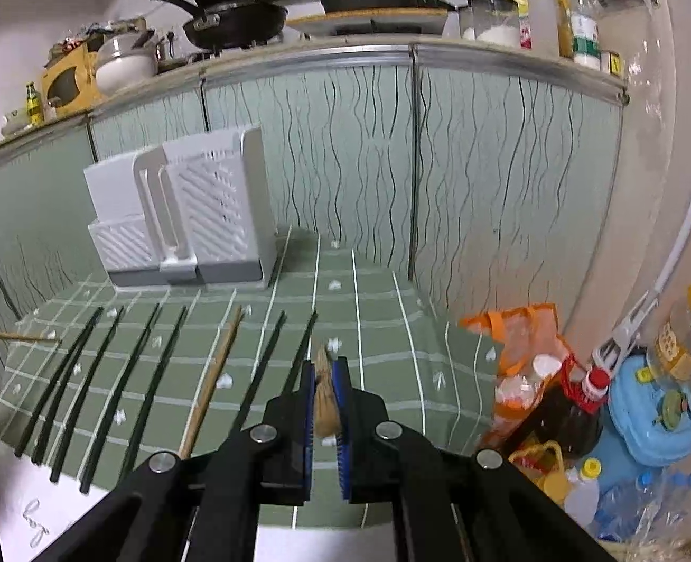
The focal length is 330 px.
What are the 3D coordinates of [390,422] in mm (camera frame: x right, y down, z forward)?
(13, 39, 84)

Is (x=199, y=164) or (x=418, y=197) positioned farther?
(x=418, y=197)

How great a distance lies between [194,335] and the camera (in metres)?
0.313

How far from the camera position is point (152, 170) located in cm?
29.9

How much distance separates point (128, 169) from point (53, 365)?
0.258 m

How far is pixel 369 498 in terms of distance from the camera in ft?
0.219

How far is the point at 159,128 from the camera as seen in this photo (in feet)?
2.100

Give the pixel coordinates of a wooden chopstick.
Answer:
(326, 403)

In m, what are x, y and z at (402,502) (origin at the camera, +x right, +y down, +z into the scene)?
(0.013, 0.046, 0.056)

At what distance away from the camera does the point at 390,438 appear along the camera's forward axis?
0.253ft

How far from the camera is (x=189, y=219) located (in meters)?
0.327

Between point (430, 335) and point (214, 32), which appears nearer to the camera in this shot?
point (430, 335)

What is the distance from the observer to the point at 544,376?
1.674ft

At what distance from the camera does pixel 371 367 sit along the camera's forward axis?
28.0cm

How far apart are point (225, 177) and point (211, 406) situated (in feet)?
0.726

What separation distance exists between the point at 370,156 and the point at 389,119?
8.3 centimetres

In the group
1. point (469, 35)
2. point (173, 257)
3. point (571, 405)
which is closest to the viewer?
point (173, 257)

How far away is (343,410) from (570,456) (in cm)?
54.1
